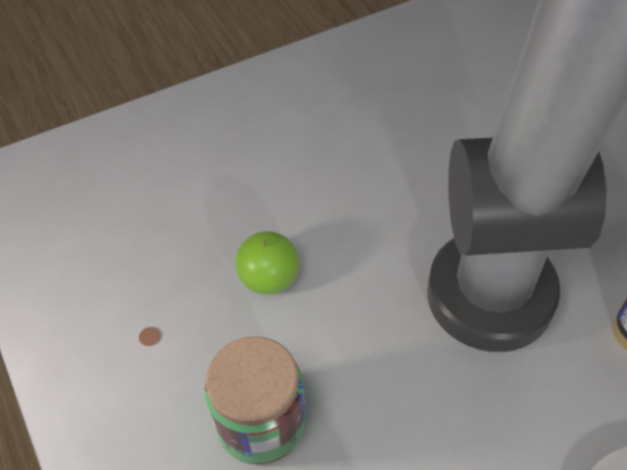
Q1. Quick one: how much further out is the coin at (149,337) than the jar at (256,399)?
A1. 152 millimetres

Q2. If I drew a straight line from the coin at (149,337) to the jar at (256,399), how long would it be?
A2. 196 millimetres

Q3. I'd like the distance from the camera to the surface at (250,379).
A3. 645 millimetres

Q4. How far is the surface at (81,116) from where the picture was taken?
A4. 1929 millimetres

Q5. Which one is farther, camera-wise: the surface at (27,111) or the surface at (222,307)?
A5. the surface at (27,111)

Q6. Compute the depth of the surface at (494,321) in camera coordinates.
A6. 748 millimetres

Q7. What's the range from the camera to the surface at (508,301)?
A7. 736 millimetres

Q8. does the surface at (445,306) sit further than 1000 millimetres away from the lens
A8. no

